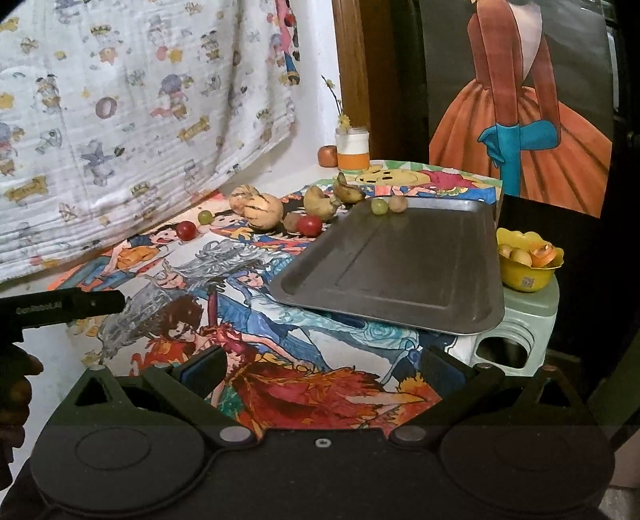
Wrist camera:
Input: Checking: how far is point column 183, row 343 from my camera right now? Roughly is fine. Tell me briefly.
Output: It's 0.22 m away.
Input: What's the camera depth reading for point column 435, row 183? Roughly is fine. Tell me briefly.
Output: 0.57 m, roughly.
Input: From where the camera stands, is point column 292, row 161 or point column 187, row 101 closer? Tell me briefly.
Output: Pretty sure it's point column 187, row 101.
